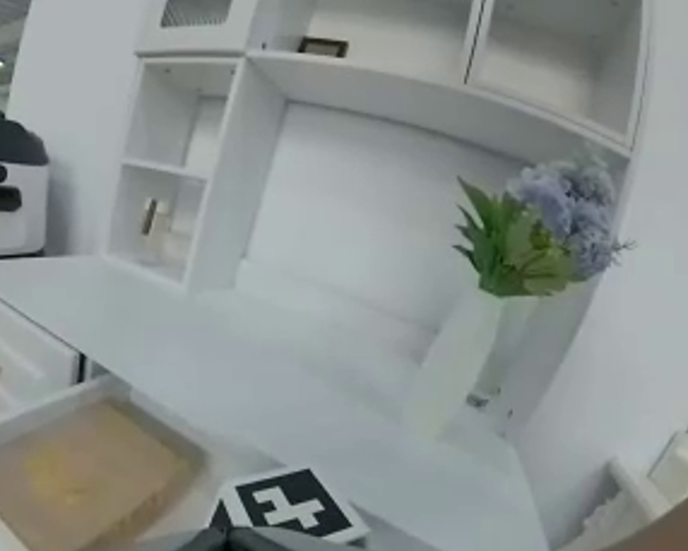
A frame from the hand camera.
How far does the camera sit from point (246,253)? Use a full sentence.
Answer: The image puts point (246,253) at a depth of 95.7 cm.
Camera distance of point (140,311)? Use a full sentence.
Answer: Point (140,311) lies at roughly 53.9 cm from the camera.
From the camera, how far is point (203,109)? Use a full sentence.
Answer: In this image, the depth of point (203,109) is roughly 95.8 cm.
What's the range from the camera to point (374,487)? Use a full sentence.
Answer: The scene depth at point (374,487) is 33.2 cm.
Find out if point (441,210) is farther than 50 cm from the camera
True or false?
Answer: True
